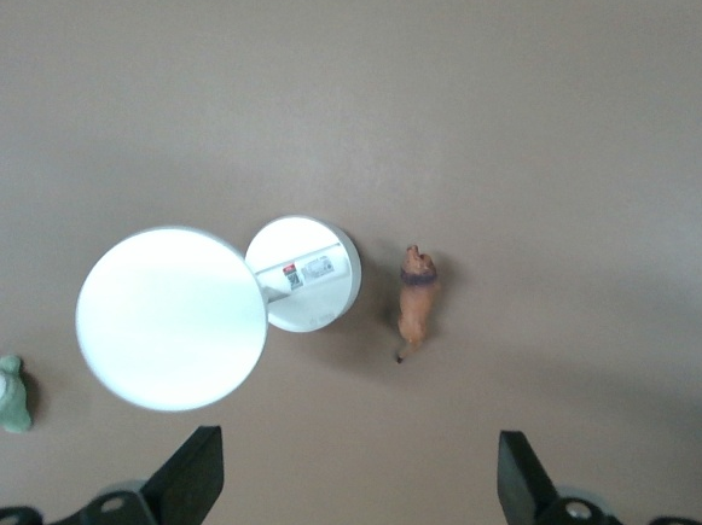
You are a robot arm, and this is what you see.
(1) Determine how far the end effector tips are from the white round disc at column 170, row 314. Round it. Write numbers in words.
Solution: eighteen centimetres
